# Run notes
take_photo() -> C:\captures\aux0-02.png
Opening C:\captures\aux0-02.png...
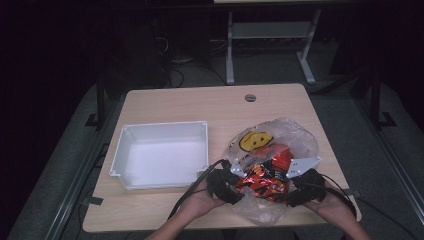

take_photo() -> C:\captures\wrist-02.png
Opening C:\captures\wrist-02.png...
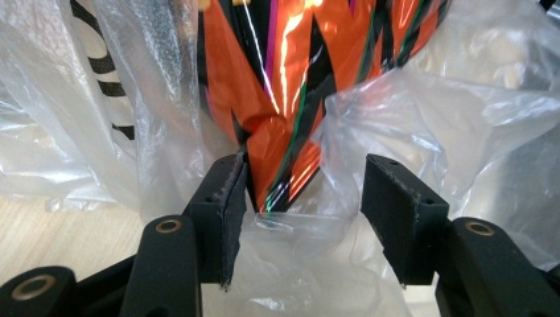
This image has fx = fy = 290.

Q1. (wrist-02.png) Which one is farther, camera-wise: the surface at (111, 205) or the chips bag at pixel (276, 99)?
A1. surface at (111, 205)

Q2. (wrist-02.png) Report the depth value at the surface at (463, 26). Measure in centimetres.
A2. 17.0

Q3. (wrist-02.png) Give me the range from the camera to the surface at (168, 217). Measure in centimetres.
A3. 6.7

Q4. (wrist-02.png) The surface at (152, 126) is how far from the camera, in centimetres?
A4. 12.0

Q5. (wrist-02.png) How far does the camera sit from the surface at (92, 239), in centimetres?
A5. 13.2

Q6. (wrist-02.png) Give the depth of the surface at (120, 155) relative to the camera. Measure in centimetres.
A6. 14.2

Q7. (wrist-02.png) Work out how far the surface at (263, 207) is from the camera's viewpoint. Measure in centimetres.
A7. 10.4

